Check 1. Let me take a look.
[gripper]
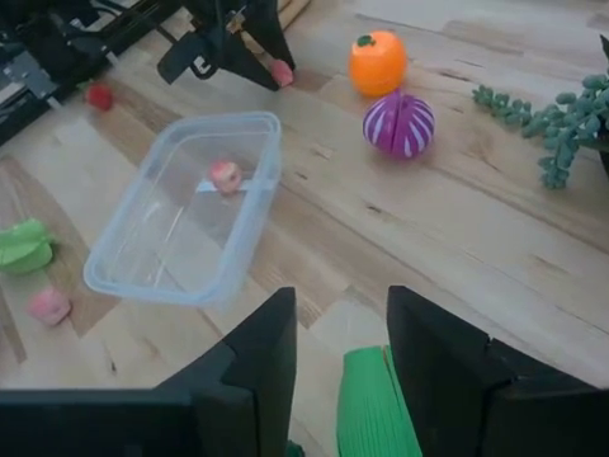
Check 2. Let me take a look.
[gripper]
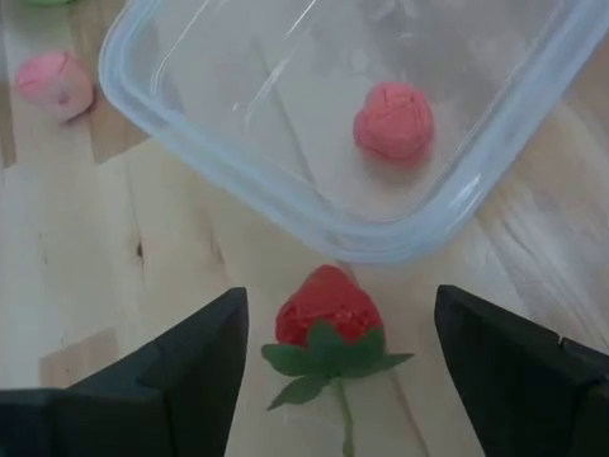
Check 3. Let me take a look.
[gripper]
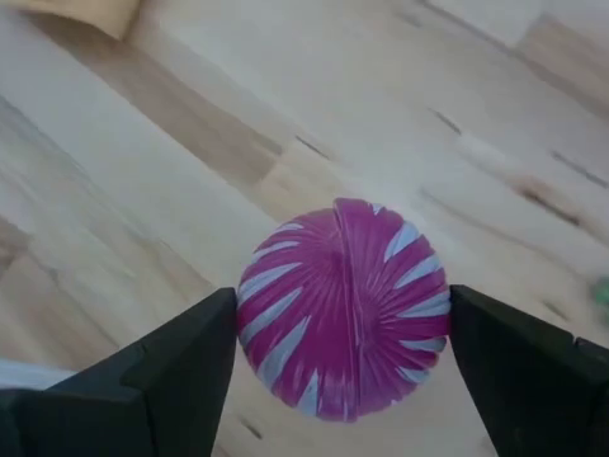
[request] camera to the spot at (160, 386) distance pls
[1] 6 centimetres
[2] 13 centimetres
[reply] 1
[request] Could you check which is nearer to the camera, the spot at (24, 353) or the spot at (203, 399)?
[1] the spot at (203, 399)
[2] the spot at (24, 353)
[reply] 1
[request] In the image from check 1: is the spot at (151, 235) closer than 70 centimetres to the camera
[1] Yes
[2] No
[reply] 1
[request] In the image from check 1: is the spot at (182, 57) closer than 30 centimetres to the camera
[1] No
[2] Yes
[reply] 1
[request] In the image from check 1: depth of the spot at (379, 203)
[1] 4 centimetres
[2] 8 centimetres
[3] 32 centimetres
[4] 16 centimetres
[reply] 3
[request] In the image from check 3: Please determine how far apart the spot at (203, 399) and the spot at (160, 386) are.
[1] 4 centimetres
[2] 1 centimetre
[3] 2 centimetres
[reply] 3
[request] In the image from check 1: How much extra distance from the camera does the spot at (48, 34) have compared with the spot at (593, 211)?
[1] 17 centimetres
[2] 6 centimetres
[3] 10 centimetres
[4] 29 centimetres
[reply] 4
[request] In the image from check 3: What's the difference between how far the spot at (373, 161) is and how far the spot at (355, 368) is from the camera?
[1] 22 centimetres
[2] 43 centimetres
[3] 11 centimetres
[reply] 3
